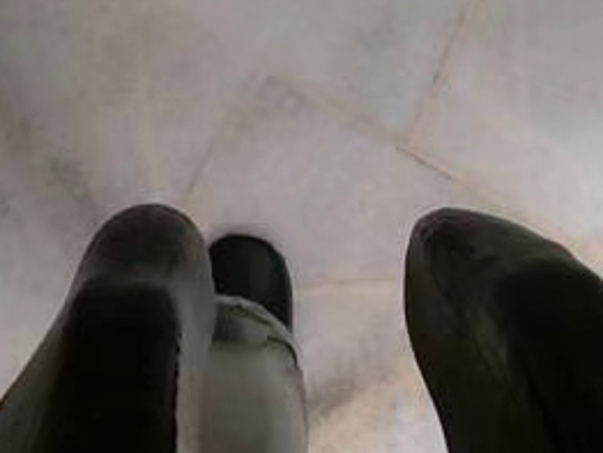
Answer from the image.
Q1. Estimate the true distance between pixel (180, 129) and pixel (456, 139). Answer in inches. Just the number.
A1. 7.5

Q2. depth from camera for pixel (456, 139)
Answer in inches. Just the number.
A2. 25.7

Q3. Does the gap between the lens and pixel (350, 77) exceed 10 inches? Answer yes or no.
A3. Yes

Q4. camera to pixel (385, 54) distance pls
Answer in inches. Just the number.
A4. 25.6

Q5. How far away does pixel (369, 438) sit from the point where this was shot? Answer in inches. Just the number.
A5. 25.8

